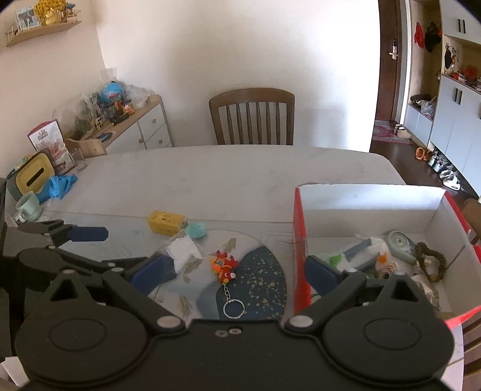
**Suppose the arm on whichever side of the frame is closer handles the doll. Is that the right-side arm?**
yes

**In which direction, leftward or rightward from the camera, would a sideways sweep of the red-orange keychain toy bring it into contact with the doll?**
rightward

